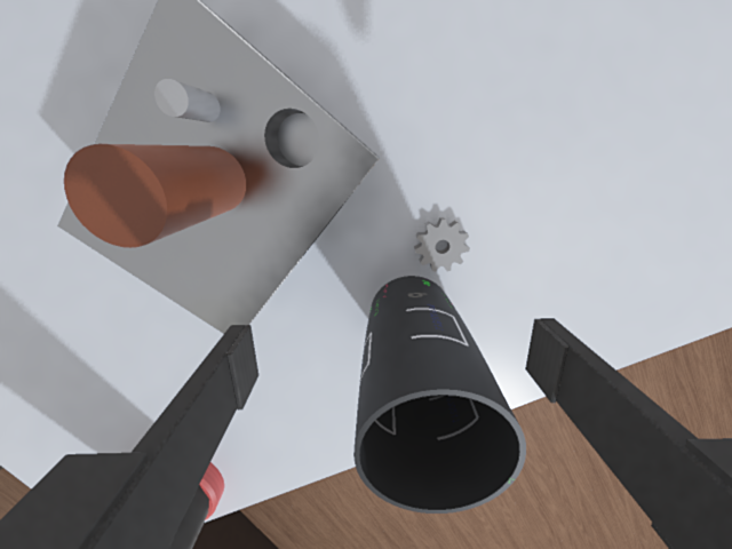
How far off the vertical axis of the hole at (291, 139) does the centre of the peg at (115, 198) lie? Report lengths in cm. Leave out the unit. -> 4.7
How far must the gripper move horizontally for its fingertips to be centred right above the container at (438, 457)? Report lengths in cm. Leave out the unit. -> 5.3
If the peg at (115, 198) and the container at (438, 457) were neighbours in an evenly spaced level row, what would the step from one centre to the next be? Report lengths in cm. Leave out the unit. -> 15.4
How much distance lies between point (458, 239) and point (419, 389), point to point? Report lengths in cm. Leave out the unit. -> 12.8
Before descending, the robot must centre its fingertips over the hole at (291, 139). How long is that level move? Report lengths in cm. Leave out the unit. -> 9.0
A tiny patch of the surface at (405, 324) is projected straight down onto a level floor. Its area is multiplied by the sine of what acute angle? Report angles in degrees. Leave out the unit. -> 1
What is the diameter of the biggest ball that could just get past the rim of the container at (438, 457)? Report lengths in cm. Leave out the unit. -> 6.6
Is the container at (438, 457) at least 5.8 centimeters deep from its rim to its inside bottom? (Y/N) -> Y
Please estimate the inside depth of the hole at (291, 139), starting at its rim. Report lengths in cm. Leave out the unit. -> 2.2
